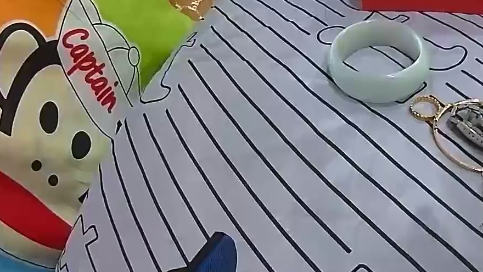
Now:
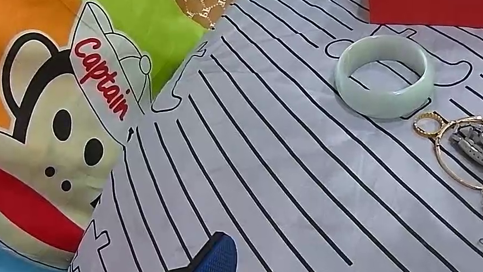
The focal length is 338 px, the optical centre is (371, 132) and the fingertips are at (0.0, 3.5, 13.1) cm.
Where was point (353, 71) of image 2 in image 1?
[347, 57]
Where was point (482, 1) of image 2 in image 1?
out of view
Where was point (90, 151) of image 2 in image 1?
[78, 144]
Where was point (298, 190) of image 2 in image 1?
[292, 178]
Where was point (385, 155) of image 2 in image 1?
[382, 139]
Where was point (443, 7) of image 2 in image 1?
out of view
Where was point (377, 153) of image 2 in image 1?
[374, 137]
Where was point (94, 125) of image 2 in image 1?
[81, 117]
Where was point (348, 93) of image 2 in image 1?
[341, 78]
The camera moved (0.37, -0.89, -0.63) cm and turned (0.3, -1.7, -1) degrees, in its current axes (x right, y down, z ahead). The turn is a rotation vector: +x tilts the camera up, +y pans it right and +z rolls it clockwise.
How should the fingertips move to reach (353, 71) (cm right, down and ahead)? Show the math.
Same point in image 1: (347, 57)
Lens distortion: too large to triangulate
Estimated depth ≈ 25.9 cm
Right of the camera = (x − centre x) × depth ÷ focal length = (353 − 371) × 25.9 ÷ 338 = -1.4 cm
Down from the camera = (y − centre y) × depth ÷ focal length = (71 − 132) × 25.9 ÷ 338 = -4.7 cm
From the fingertips = (right, down, depth) − fingertips = (-1.4, -4.7, 25.9) − (0.0, 3.5, 13.1) = (-1.4, -8.2, 12.8) cm
If I closed now, would that point be between the fingertips? no
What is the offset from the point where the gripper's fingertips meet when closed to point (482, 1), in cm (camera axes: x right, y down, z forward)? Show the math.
Same point in image 1: out of view, so can't triangulate
Estimated depth ≈ 27.3 cm
Right of the camera ≈ 9.8 cm
Down from the camera ≈ -11.6 cm
From the fingertips = (right, down, depth) − fingertips = (9.8, -11.6, 27.3) − (0.0, 3.5, 13.1) = (9.8, -15.1, 14.2) cm
If I closed now, would that point be between the fingertips? no
